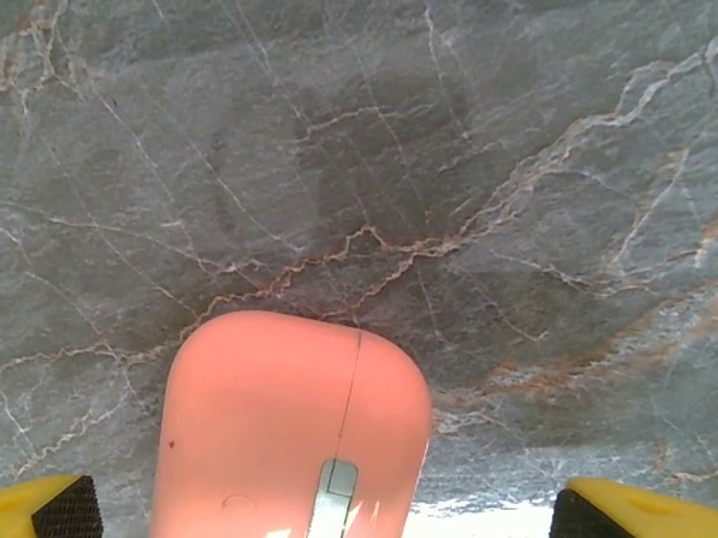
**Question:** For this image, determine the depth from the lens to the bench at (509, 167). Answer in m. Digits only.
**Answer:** 0.095

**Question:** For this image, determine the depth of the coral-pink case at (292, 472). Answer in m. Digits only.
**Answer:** 0.086

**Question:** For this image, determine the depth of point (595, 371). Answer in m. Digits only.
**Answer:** 0.103

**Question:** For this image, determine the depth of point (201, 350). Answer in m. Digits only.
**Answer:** 0.086

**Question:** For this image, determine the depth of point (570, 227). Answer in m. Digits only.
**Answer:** 0.097

